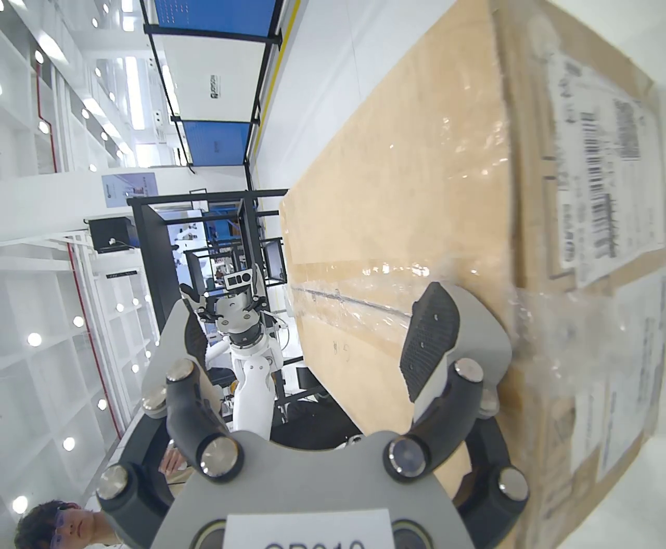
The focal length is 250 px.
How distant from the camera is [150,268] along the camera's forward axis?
736 mm

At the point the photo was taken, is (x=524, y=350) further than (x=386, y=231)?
No

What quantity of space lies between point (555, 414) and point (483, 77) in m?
0.121

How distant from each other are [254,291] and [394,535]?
41.2 centimetres

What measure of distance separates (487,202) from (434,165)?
36mm

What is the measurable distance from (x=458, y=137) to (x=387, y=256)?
0.067 meters

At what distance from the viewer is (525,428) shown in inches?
3.21

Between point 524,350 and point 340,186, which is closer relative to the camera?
point 524,350

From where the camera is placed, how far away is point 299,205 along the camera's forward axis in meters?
0.306

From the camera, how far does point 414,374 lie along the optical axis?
0.312 ft

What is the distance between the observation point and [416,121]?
117mm

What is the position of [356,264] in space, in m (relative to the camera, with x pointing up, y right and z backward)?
(0.001, 0.020, -0.188)

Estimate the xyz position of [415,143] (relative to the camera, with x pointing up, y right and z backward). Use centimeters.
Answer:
(5.9, 4.2, -11.9)

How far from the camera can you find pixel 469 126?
9.3cm

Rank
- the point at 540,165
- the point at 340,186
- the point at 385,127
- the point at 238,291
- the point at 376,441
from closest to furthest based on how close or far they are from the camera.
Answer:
the point at 376,441
the point at 540,165
the point at 385,127
the point at 340,186
the point at 238,291

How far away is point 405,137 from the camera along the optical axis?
0.125 meters

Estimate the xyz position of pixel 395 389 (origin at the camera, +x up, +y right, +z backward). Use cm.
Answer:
(-8.6, 4.6, -17.5)

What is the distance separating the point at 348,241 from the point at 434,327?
10.2 cm

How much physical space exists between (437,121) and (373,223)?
61 millimetres

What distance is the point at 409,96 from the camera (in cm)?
12.0

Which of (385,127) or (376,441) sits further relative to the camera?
(385,127)

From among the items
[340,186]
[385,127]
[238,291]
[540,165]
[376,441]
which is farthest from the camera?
[238,291]

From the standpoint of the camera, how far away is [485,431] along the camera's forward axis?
0.070 metres
